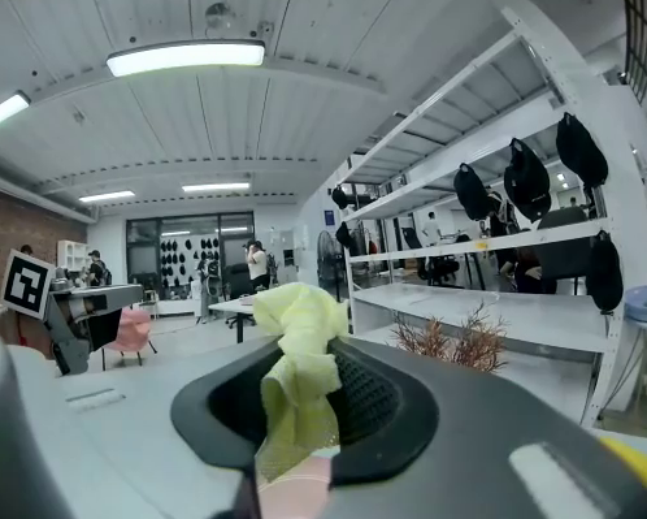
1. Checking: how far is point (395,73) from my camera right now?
Depth: 59.0 in.
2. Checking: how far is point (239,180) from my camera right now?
Depth: 138.1 in.
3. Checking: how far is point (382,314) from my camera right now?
Depth: 98.5 in.
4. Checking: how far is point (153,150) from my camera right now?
Depth: 78.8 in.
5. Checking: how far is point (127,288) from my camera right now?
Depth: 7.5 in.
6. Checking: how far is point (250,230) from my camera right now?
Depth: 169.6 in.
